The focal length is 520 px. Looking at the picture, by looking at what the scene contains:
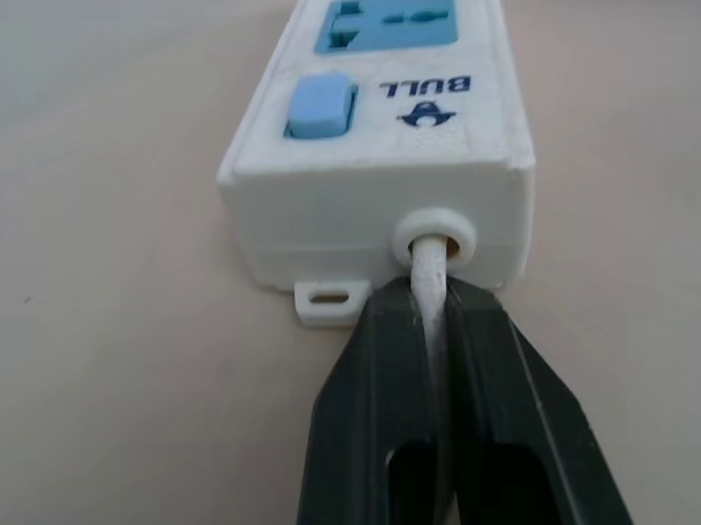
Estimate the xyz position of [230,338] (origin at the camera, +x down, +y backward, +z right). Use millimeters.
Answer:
(16, -111, -25)

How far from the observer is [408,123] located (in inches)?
3.68

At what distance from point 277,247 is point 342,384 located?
0.137 ft

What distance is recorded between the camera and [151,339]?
114 millimetres

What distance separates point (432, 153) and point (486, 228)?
0.018 metres

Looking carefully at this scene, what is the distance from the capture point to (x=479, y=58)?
0.352 feet

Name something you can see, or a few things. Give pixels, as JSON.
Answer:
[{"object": "thin white cord", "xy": [428, 282]}]

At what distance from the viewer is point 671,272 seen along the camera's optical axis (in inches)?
4.21

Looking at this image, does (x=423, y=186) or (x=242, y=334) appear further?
(x=242, y=334)

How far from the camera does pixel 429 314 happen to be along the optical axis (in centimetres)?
8.6

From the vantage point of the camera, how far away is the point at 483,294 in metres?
0.090

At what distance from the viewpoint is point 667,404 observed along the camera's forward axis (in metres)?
0.089

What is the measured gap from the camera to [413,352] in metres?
0.070

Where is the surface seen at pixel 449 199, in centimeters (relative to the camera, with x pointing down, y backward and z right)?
(-1.1, -9.0, 1.7)

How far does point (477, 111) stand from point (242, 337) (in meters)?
0.065

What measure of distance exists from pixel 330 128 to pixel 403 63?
0.094 feet
